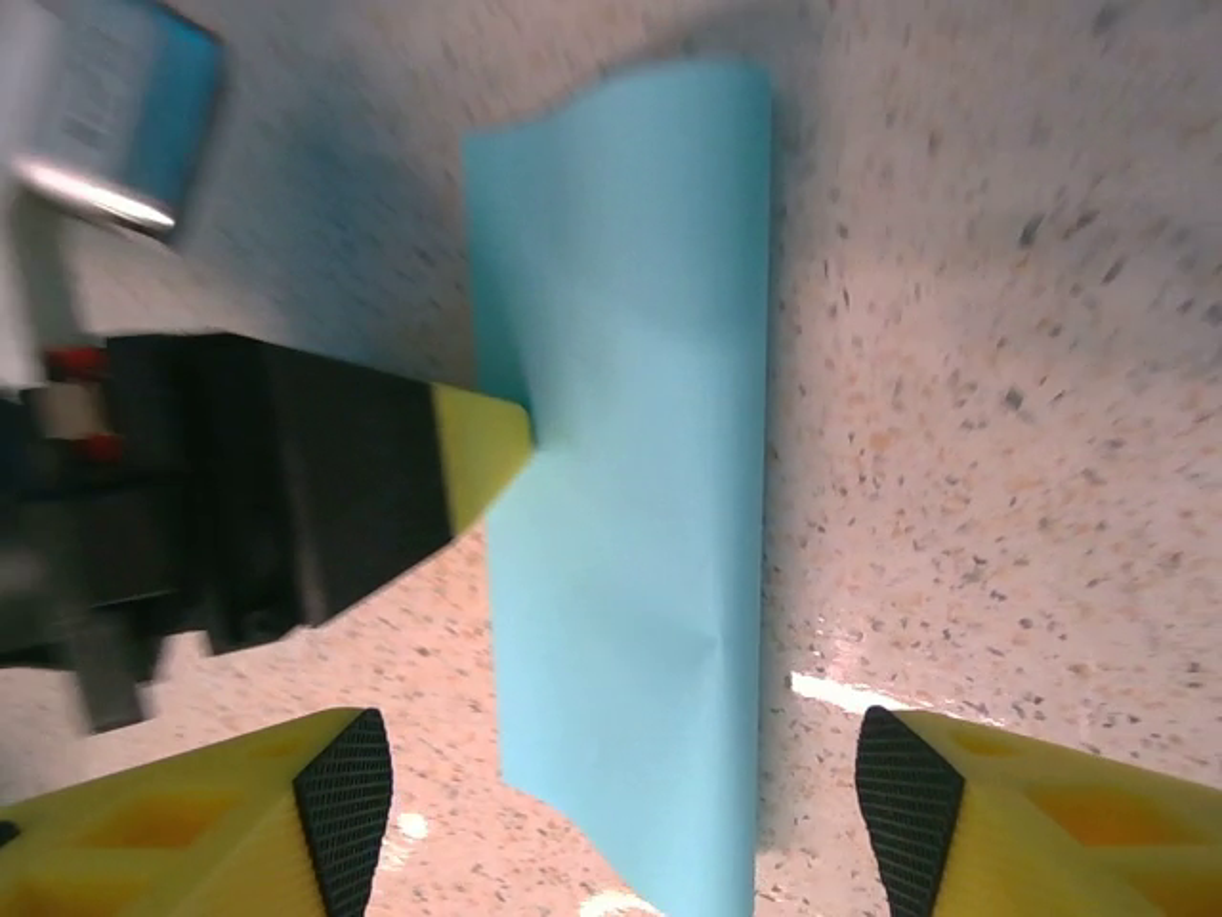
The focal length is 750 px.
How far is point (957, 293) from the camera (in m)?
0.149
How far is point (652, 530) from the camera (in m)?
0.181
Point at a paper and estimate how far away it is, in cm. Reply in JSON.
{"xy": [617, 211], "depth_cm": 16.9}
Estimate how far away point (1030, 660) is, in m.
0.157
